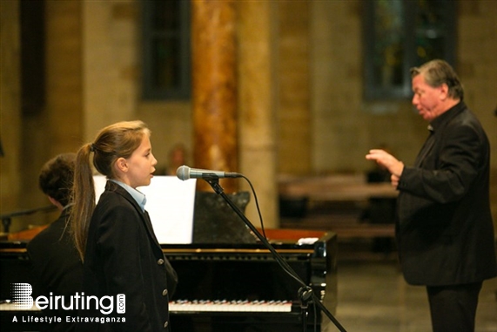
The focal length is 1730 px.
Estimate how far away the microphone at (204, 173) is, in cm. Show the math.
Opposite edges: (176, 174), (240, 174)
True size across the view ≈ 22.2 cm
Size in pixels = 240 − 176 = 64 px
Distance from the camera = focal length × true size / size in pixels = 1730 × 22.2 / 64 = 600.1 cm
